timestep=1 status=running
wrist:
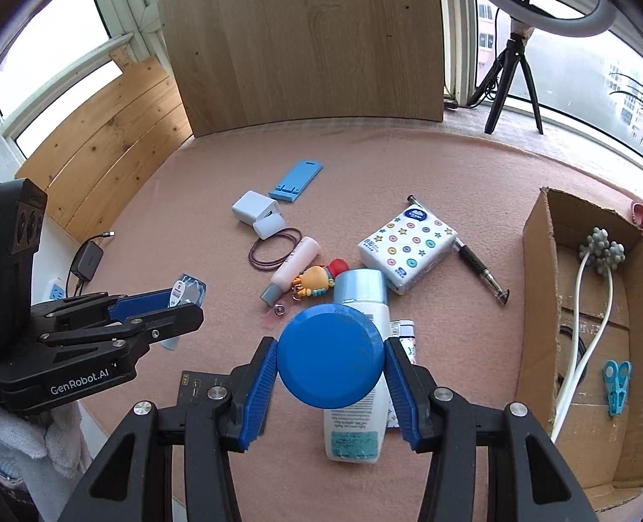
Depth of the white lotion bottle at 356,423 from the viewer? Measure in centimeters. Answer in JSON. {"estimate_cm": 14.2}
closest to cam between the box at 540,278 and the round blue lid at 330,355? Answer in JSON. {"estimate": "round blue lid"}
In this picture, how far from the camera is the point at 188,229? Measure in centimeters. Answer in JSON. {"estimate_cm": 33.2}
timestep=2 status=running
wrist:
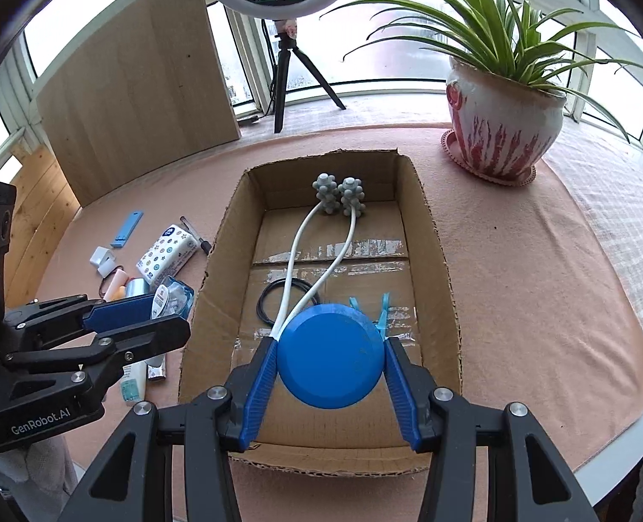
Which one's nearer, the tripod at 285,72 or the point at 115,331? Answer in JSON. {"estimate": "point at 115,331"}
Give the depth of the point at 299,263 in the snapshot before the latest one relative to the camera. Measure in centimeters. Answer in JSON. {"estimate_cm": 23.4}
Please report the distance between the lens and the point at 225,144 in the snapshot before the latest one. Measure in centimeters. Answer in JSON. {"estimate_cm": 46.7}
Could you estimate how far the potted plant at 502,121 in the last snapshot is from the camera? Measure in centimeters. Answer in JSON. {"estimate_cm": 20.0}
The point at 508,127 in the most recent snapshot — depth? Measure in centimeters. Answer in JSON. {"estimate_cm": 20.0}
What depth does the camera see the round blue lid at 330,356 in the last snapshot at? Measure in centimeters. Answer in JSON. {"estimate_cm": 10.7}
